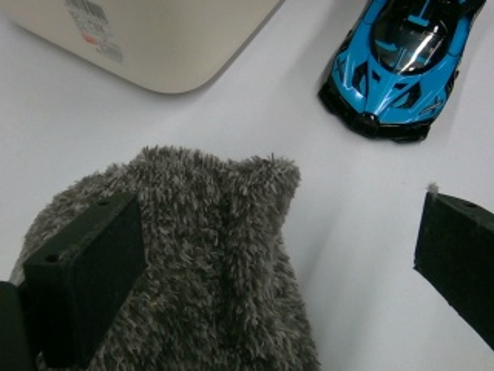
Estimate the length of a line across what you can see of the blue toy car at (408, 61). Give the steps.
True size ≈ 6.6 cm
Edges: (346, 38), (454, 79)
Apparent size = √((454 - 346)² + (79 - 38)²) = 116 px
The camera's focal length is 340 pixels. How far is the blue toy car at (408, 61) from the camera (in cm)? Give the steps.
Depth = focal length · true size / apparent size = 340 · 6.6 / 116 = 19.3 cm
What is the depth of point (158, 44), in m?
0.161
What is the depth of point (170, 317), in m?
0.121
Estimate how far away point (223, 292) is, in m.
0.134
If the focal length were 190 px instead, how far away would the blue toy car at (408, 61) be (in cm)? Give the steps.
Depth = focal length · true size / apparent size = 190 · 6.6 / 116 = 10.8 cm
